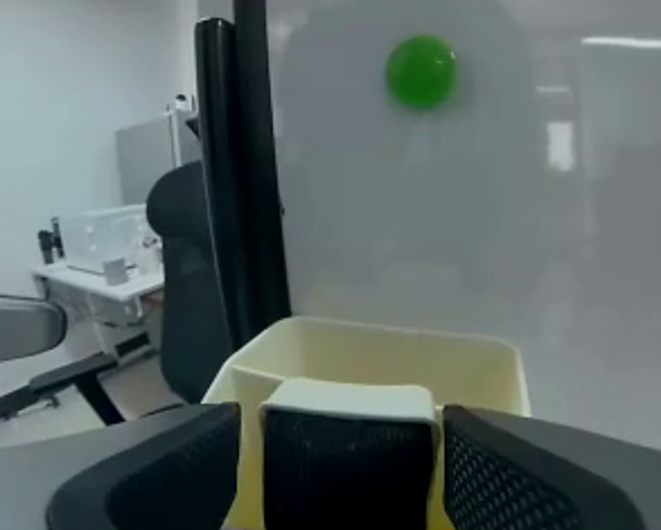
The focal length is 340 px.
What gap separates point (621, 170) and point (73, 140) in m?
2.539

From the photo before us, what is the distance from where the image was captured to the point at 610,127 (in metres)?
0.099

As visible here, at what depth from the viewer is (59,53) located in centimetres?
159.2

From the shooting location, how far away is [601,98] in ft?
0.319

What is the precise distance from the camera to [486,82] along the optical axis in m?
0.113

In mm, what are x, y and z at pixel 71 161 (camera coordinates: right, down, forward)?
(-1645, -623, 1810)

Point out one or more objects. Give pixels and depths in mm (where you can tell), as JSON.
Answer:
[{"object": "eraser", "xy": [346, 486], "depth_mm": 83}, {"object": "whiteboard box", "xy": [380, 346]}]

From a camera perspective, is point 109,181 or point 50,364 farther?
point 109,181

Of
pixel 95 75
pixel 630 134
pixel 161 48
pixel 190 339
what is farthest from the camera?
pixel 161 48

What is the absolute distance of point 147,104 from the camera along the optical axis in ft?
7.159

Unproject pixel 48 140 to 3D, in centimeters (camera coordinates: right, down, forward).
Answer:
(-172.8, -71.8, 166.8)

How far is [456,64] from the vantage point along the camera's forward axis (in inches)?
4.54

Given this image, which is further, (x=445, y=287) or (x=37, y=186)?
(x=37, y=186)

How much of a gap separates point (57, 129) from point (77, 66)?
1.464ft

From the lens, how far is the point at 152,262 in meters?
1.316

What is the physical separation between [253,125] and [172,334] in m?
0.902

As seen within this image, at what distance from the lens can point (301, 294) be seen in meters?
0.172
